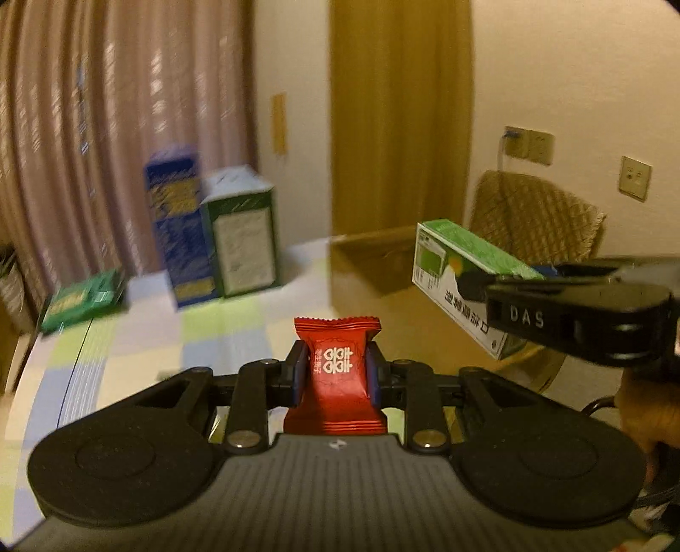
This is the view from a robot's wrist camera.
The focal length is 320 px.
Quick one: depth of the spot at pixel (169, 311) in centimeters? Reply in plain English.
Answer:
The camera depth at the spot at pixel (169, 311) is 55.3 cm.
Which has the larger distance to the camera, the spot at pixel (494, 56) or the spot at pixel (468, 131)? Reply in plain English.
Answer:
Ranking the spot at pixel (494, 56) and the spot at pixel (468, 131) by depth, the farther comes out as the spot at pixel (468, 131).
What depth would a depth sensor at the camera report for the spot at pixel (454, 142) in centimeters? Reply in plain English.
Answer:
Relative to the camera, the spot at pixel (454, 142) sits at a depth of 90.3 cm.
